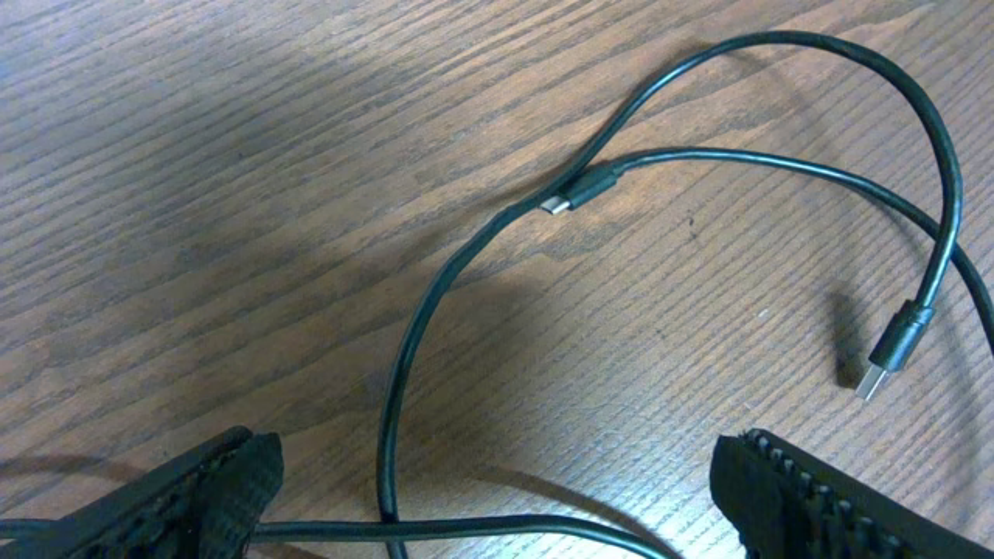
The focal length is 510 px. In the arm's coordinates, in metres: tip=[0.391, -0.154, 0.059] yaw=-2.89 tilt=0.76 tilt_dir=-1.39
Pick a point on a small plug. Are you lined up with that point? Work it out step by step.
Small plug: pixel (909, 323)
Where the gripper would land if it went straight down: (482, 449)
Error right in the picture ~ 0.137 m
Error up in the picture ~ 0.040 m
Picture right, in the arm's axes = (cos(yaw), sin(yaw)) = (cos(-2.89), sin(-2.89)) = (-0.969, -0.249)
Picture up, in the arm's axes = (-sin(yaw), cos(yaw)) = (0.249, -0.969)
Move = error right * picture right + error up * picture up = 0.137 * (-0.969, -0.249) + 0.040 * (0.249, -0.969) = (-0.123, -0.073) m
Goal = tip + move = (0.391, -0.154) + (-0.123, -0.073) = (0.268, -0.227) m
Distance to move = sqrt((-0.123)**2 + (-0.073)**2) = 0.143 m
Lined up (within 0.02 m)? 0.143 >= 0.02, so no
